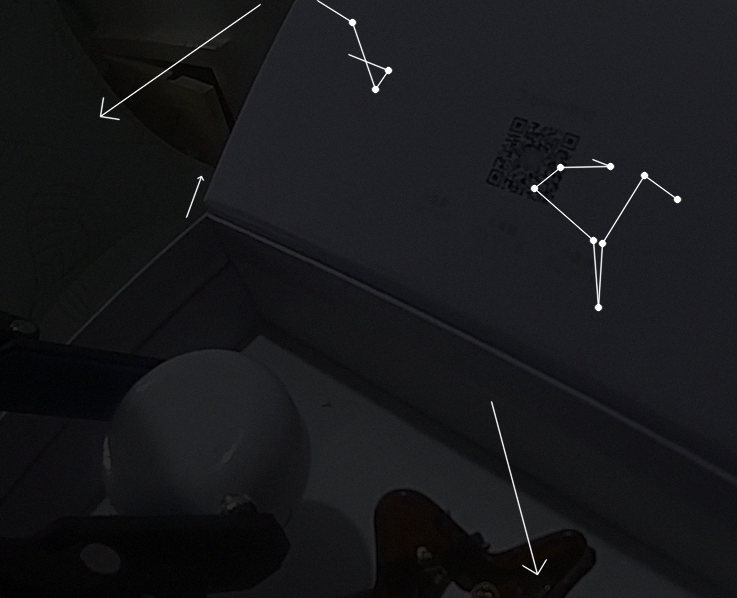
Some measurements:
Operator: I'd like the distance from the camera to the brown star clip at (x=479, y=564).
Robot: 10.7 cm
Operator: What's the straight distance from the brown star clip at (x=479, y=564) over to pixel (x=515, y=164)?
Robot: 9.6 cm
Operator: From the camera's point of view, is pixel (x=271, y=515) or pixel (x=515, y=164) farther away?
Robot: pixel (x=515, y=164)
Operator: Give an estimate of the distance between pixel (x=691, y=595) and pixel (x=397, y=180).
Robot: 13.8 cm
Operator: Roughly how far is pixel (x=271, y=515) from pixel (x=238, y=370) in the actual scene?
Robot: 3.5 cm
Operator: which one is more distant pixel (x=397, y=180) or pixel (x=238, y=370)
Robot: pixel (x=397, y=180)
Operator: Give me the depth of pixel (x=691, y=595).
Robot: 15.3 cm
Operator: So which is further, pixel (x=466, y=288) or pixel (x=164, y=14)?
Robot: pixel (x=164, y=14)
